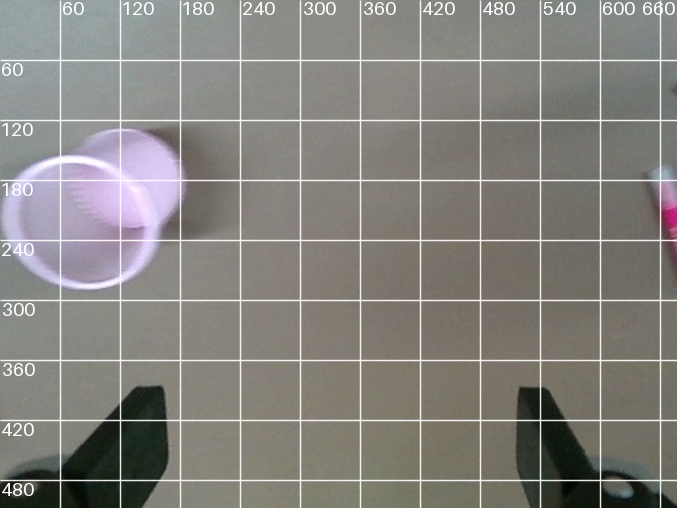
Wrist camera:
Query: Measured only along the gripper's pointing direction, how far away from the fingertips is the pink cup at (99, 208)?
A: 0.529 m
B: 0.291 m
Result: B
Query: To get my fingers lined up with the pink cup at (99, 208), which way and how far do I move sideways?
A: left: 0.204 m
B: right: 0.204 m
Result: A
